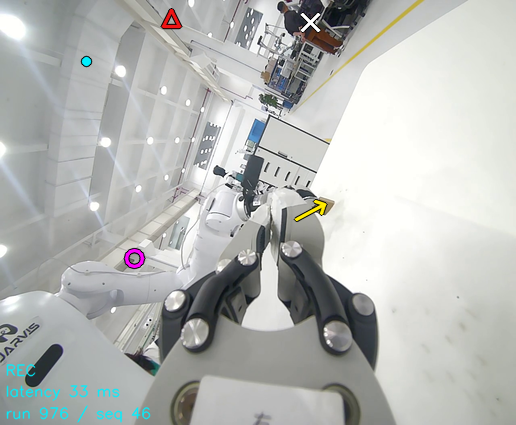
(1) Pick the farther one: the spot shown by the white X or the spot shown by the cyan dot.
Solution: spot shown by the white X
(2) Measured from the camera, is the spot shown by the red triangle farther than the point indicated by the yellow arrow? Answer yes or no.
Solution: Yes.
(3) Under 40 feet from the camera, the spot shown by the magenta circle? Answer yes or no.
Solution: Yes.
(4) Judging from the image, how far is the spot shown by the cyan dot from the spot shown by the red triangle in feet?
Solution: 7.5
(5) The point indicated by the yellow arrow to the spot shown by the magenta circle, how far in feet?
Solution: 19.8
